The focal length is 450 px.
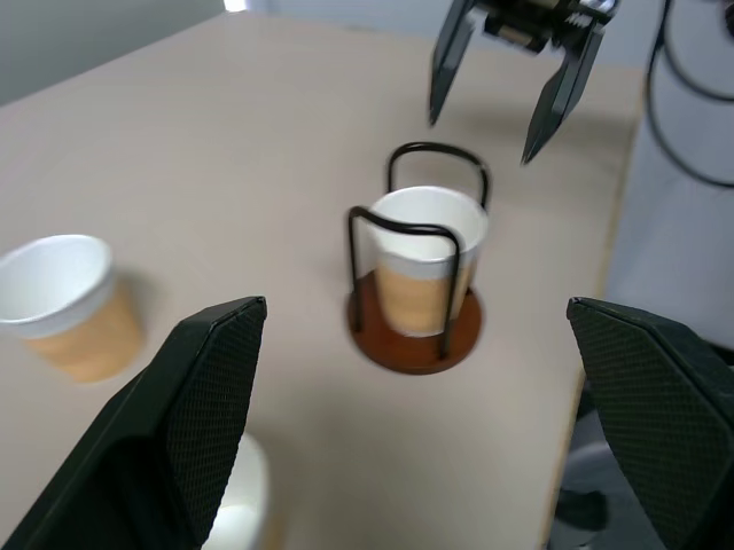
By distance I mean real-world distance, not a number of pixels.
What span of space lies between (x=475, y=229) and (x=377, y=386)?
0.122m

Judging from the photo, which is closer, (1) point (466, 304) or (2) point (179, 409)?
(2) point (179, 409)

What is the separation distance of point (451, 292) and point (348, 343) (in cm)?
9.2

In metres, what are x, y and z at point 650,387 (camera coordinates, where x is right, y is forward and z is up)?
(0.047, 0.074, -0.018)

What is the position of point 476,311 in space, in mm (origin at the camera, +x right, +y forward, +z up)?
(81, 335, -25)

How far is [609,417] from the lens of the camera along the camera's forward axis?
0.087 metres

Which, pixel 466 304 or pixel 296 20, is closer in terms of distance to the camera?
pixel 466 304

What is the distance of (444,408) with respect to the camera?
29.3 cm

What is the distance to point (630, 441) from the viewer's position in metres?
0.079

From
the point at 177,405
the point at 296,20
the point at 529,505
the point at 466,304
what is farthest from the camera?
the point at 296,20

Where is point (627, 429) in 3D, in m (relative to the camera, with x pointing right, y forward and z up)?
(0.047, 0.080, -0.027)

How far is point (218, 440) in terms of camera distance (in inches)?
2.92

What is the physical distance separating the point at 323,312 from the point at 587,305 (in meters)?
0.265

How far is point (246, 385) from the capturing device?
8.9cm

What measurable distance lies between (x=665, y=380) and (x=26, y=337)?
0.974ft

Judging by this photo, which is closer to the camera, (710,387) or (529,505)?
(710,387)

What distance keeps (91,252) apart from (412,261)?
0.205m

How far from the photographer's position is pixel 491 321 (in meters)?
0.338

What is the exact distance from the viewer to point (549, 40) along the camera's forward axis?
0.267 meters

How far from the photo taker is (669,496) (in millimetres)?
69

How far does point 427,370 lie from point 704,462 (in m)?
0.246

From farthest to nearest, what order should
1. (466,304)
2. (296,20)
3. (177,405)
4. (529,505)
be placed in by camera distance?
(296,20)
(466,304)
(529,505)
(177,405)

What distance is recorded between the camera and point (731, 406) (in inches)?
2.37
